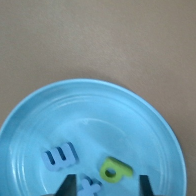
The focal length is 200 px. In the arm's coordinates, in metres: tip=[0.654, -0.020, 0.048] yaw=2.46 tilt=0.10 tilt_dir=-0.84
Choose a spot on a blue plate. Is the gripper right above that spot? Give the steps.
Blue plate: pixel (107, 110)
Where the gripper would land: (113, 175)
Offset right in the picture ≈ -0.004 m
Offset up in the picture ≈ 0.068 m
Picture right, in the arm's axes = (cos(yaw), sin(yaw)) = (cos(2.46), sin(2.46)) = (-0.777, 0.630)
Picture up, in the arm's axes = (-sin(yaw), cos(yaw)) = (-0.630, -0.777)
Move = offset right · picture right + offset up · picture up = -0.004 · (-0.777, 0.630) + 0.068 · (-0.630, -0.777) = (-0.040, -0.055) m
New position = tip + move = (0.654, -0.020) + (-0.040, -0.055) = (0.614, -0.075) m
Distance to move = √((-0.040)² + (-0.055)²) = 0.068 m
Lined up (within 0.02 m)? 0.068 ≥ 0.02, so no
